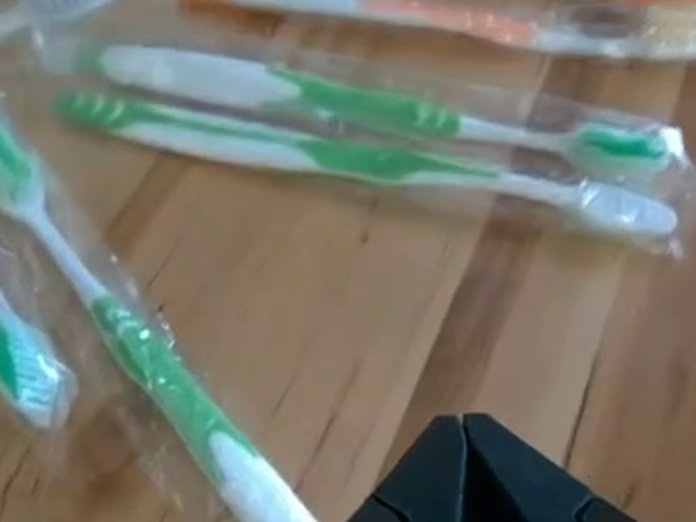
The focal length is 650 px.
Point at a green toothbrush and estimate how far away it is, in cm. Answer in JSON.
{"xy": [229, 83], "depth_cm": 20.0}
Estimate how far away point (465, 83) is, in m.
0.212
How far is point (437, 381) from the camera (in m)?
0.178
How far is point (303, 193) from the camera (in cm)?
19.3
